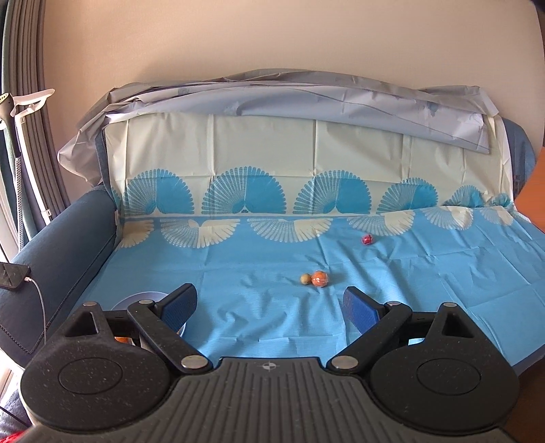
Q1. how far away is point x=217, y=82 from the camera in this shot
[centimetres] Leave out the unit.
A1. 71.0

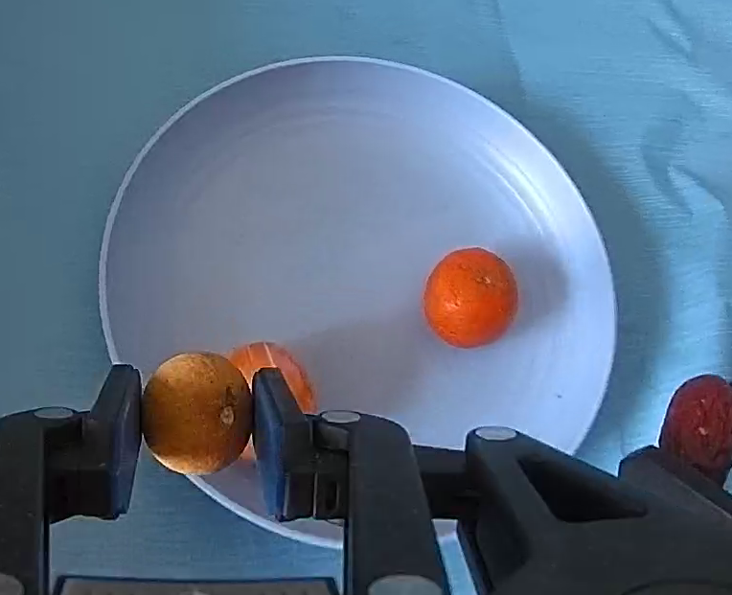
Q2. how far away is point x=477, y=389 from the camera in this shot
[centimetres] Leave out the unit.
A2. 26.8

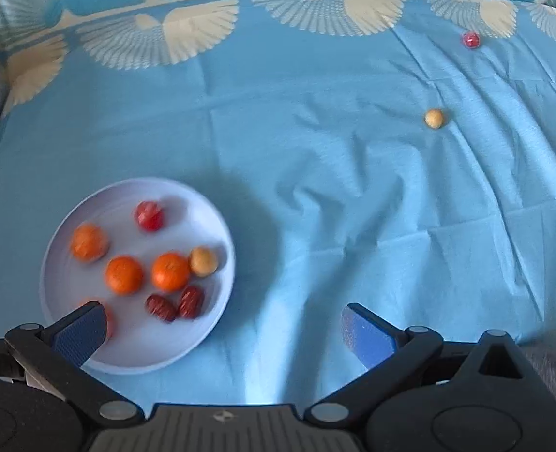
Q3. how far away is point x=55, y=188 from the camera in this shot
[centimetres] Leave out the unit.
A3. 36.8

